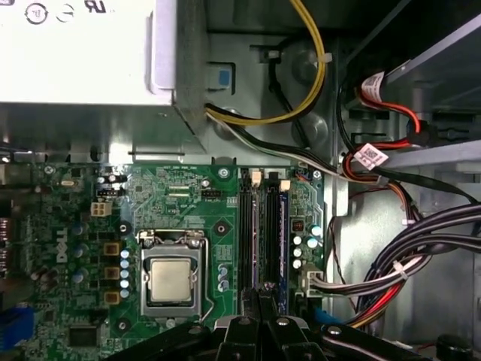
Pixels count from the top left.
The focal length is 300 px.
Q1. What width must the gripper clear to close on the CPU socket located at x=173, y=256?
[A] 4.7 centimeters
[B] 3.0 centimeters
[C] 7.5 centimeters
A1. A

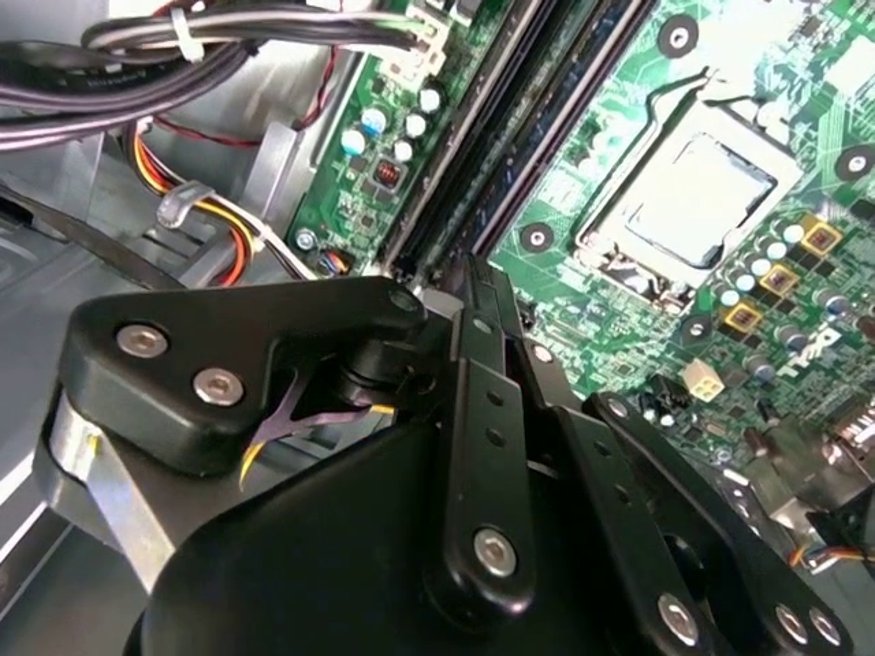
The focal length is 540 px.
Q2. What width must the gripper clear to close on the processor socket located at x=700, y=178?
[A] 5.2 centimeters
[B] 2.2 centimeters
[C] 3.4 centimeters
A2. A

